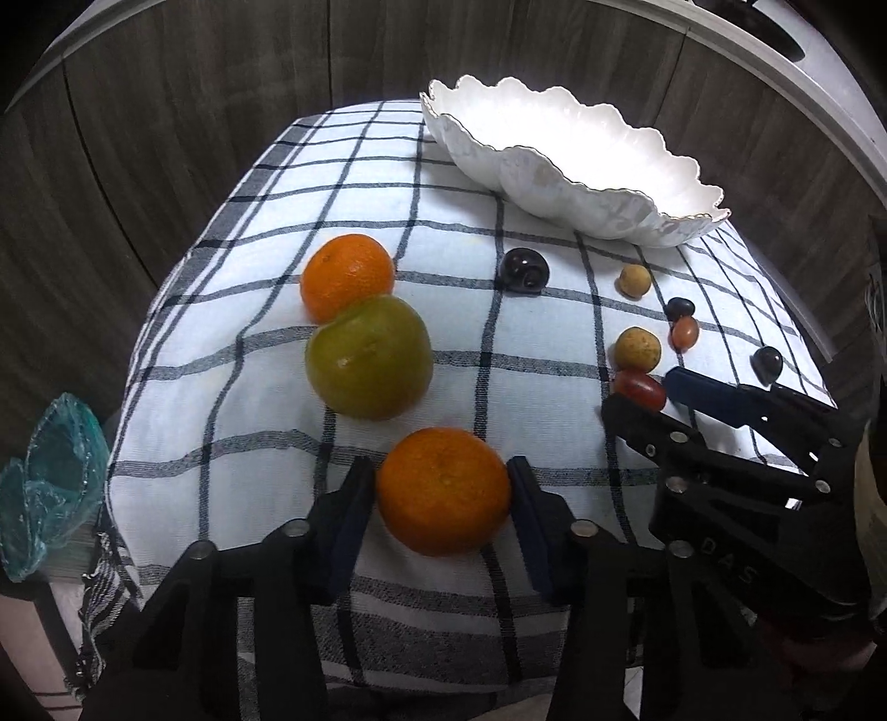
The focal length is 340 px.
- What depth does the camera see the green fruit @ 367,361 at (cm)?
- 10.6 cm
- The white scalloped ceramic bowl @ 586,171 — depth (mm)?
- 281 mm
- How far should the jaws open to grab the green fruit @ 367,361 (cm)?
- 4.5 cm
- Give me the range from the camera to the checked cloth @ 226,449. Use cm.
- 12.3 cm
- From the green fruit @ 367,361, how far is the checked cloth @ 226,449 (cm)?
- 7.9 cm
